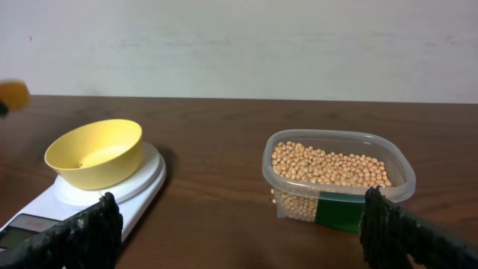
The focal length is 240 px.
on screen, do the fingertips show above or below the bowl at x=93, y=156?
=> The fingertips appear below the bowl at x=93, y=156 in the picture.
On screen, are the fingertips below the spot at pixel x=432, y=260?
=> No.
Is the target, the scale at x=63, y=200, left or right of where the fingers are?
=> Left, I think.
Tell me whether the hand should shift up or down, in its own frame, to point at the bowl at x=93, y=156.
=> In the gripper's own frame, the vertical direction toward the bowl at x=93, y=156 is down.
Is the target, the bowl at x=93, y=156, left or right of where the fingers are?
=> Left, I think.
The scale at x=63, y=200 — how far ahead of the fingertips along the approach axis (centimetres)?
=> About 17.3 centimetres.
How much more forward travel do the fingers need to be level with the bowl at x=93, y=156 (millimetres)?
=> That'd be 236 millimetres.
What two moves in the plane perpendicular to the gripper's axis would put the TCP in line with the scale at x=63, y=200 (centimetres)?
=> Go 22.5 centimetres to the left and 13.7 centimetres down.
